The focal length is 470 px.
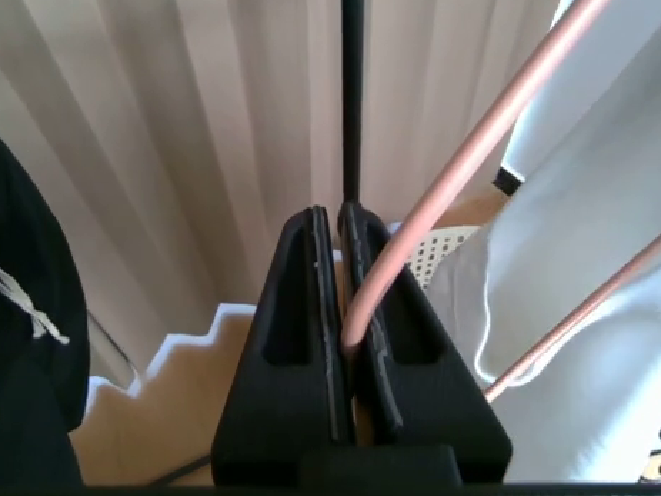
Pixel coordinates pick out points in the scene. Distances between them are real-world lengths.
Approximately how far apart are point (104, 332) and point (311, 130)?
0.711 m

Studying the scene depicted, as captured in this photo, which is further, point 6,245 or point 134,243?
point 134,243

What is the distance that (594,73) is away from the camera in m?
1.290

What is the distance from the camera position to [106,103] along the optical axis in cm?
80.2

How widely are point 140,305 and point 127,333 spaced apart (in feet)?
0.295

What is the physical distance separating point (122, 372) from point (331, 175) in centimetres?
79.6

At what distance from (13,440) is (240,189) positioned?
28.73 inches

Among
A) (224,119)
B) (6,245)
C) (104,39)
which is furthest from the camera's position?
(224,119)

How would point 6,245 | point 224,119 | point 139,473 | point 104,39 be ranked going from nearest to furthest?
1. point 6,245
2. point 104,39
3. point 224,119
4. point 139,473

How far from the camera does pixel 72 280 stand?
0.556m

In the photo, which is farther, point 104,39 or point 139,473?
point 139,473

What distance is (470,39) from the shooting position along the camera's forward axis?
1.197 meters

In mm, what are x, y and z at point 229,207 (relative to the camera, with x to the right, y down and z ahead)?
(-243, -97, 1112)

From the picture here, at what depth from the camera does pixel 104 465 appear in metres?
1.200

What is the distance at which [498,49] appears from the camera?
50.41 inches

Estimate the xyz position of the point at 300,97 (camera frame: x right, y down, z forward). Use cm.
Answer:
(-6.7, -33.0, 102.6)

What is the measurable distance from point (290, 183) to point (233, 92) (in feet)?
1.035

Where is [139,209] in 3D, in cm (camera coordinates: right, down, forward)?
(-40.1, -8.1, 95.8)

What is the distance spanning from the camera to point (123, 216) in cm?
96.0

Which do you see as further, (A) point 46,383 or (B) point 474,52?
(B) point 474,52

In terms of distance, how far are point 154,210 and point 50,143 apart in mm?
257

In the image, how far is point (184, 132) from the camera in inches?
36.76

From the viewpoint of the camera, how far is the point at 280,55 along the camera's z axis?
3.079 feet
